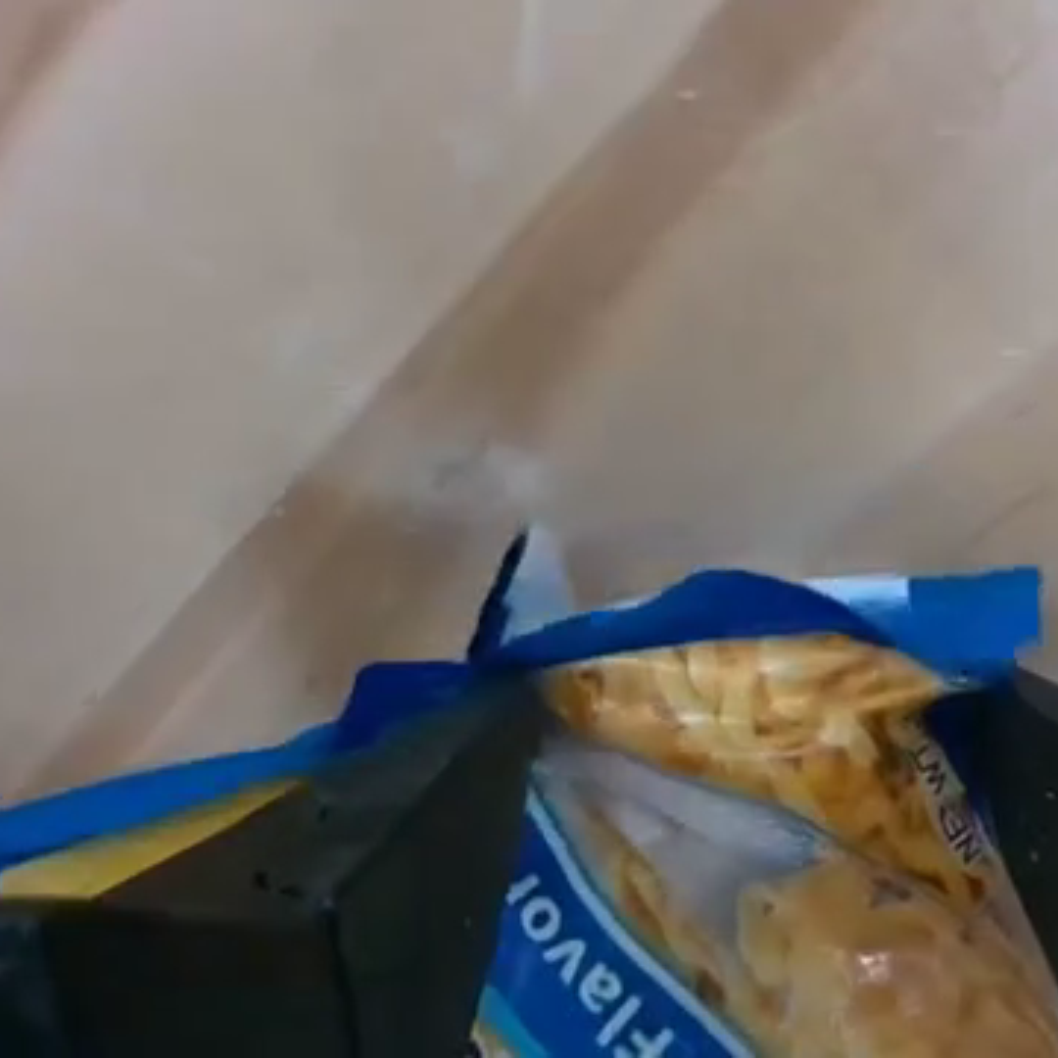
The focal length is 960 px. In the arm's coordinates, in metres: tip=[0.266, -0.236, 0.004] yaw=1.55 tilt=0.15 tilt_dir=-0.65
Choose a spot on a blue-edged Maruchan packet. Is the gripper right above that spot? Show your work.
Blue-edged Maruchan packet: at (762, 909)
Where the gripper would land: (758, 704)
Offset right in the picture: about 0.001 m
Offset up in the picture: about -0.015 m
Picture right, in the arm's axes = (cos(yaw), sin(yaw)) = (cos(1.55), sin(1.55)) = (0.021, 1.000)
Picture up, in the arm's axes = (-sin(yaw), cos(yaw)) = (-1.000, 0.021)
Move = offset right * picture right + offset up * picture up = 0.001 * (0.021, 1.000) + (-0.015) * (-1.000, 0.021) = (0.015, 0.001) m
Goal = tip + move = (0.266, -0.236) + (0.015, 0.001) = (0.281, -0.235) m
Distance to move = sqrt(0.015^2 + 0.001^2) = 0.015 m
Lined up (within 0.02 m)? 0.015 < 0.02, so yes
